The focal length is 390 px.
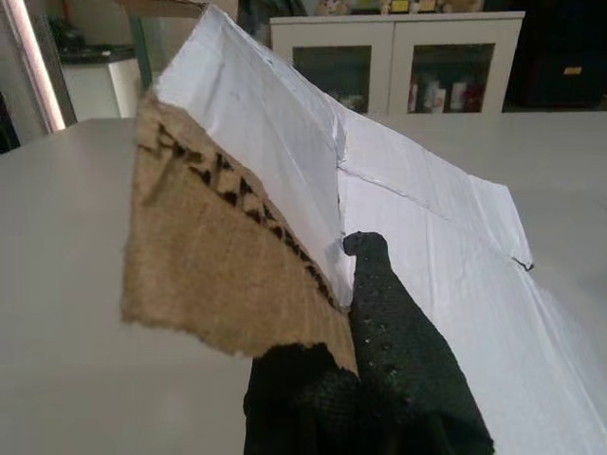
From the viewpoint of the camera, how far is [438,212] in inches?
6.29

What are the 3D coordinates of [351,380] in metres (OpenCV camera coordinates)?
(0.007, 0.024, 0.060)

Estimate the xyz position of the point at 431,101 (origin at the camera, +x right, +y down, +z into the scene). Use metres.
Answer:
(0.375, -0.384, 1.177)

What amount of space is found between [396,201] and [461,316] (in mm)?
51

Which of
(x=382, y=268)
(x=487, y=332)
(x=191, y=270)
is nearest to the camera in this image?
(x=191, y=270)

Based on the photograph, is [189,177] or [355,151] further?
[355,151]

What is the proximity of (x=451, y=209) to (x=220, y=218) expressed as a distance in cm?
13.0

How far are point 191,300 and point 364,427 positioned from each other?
33mm

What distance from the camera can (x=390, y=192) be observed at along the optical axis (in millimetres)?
151

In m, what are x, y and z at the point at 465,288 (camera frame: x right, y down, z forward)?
(0.053, 0.021, 0.130)

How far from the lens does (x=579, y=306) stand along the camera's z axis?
24.2cm

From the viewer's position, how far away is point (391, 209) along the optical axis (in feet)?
0.471

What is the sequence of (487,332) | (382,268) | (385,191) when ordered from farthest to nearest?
(385,191) > (487,332) > (382,268)

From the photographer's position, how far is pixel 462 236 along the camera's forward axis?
0.156 metres

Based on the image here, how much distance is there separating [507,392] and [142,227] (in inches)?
3.93

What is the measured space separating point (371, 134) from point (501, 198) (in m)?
0.077

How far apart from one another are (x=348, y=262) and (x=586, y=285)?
0.253 meters

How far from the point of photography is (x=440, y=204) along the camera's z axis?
0.544 ft

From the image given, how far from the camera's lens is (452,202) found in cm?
17.2

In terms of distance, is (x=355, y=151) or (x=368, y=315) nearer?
(x=368, y=315)

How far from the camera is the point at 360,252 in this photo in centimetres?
8.7

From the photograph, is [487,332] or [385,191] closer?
[487,332]

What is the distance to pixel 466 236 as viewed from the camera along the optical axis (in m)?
0.157
